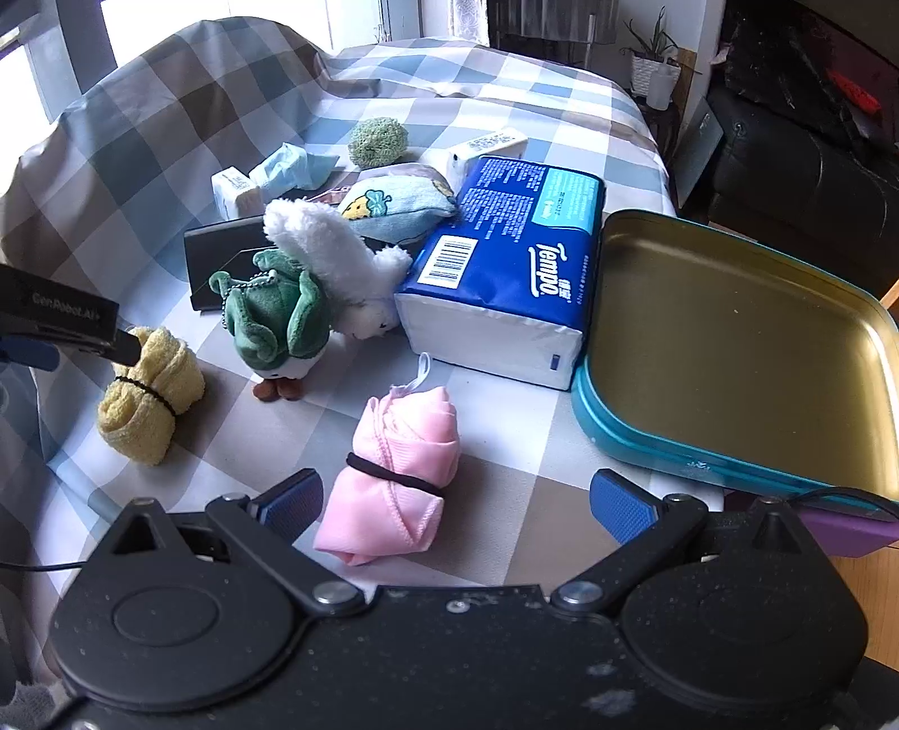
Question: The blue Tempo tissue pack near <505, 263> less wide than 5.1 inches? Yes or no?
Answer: yes

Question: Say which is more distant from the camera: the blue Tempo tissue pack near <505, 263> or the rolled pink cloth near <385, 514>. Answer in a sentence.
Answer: Looking at the blue Tempo tissue pack near <505, 263> and the rolled pink cloth near <385, 514>, the one further back is the blue Tempo tissue pack.

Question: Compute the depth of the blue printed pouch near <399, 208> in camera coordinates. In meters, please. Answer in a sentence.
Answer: Measured from the camera, the blue printed pouch near <399, 208> is 0.228 meters away.

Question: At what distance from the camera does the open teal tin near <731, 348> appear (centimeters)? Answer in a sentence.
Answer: The open teal tin near <731, 348> has a depth from the camera of 25.2 centimeters.

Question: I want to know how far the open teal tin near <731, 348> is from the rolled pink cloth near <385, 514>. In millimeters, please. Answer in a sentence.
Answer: The distance of the open teal tin near <731, 348> from the rolled pink cloth near <385, 514> is about 250 millimeters.

